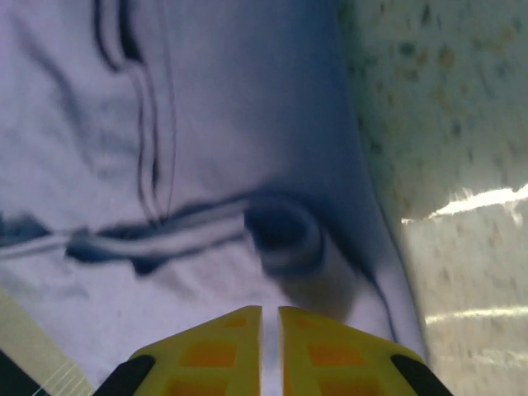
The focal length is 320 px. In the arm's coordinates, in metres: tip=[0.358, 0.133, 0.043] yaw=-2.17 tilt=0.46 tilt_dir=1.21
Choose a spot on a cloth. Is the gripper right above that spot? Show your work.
Cloth: pixel (180, 144)
Spot straight below the gripper: (297, 272)
Error right in the image: about -0.044 m
Error up in the image: about 0.038 m
Image right, in the arm's axes = (cos(yaw), sin(yaw)) = (cos(-2.17), sin(-2.17)) = (-0.564, -0.826)
Image up, in the arm's axes = (-sin(yaw), cos(yaw)) = (0.826, -0.564)
Move = error right * image right + error up * image up = -0.044 * (-0.564, -0.826) + 0.038 * (0.826, -0.564) = (0.056, 0.015) m
New position = tip + move = (0.358, 0.133) + (0.056, 0.015) = (0.414, 0.148) m
Length of the move = sqrt(0.056^2 + 0.015^2) = 0.058 m
Lined up (within 0.02 m)? 0.058 >= 0.02, so no
